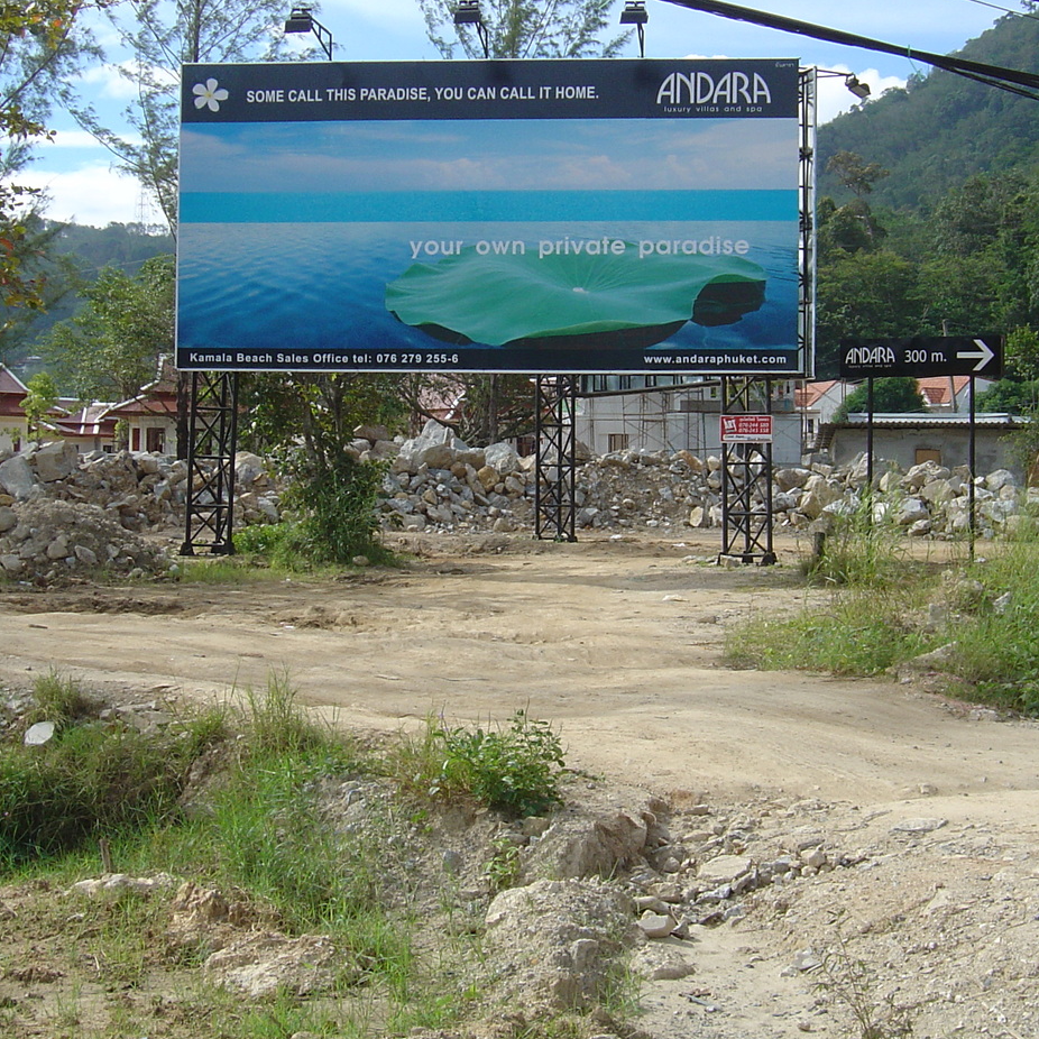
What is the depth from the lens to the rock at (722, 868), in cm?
580.9
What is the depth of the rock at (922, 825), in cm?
583.6
